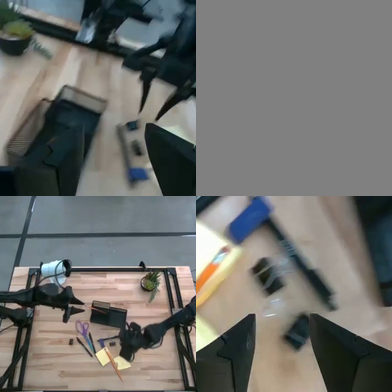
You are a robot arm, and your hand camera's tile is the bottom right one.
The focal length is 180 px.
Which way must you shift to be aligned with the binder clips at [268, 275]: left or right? The answer is left.
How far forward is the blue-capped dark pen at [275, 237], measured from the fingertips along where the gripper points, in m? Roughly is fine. About 0.09 metres along the axis.
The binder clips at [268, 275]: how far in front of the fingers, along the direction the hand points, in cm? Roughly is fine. 7 centimetres.
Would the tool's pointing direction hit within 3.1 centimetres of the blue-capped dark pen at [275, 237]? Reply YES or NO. NO
